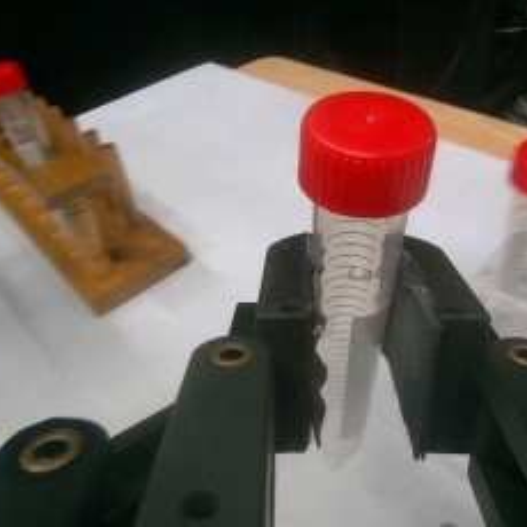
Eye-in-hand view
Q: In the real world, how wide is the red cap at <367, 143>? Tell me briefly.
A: About 0.6 inches, judging by the image.
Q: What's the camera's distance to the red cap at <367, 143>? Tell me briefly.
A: That's 2.3 inches.
